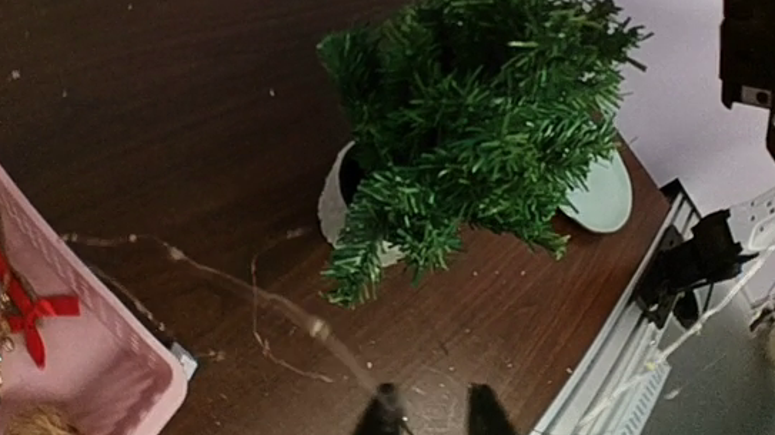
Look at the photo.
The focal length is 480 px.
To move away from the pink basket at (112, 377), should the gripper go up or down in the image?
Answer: up
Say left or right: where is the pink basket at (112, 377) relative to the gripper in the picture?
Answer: left
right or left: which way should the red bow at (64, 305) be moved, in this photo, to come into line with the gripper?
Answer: right
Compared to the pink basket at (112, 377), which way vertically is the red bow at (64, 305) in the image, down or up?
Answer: up
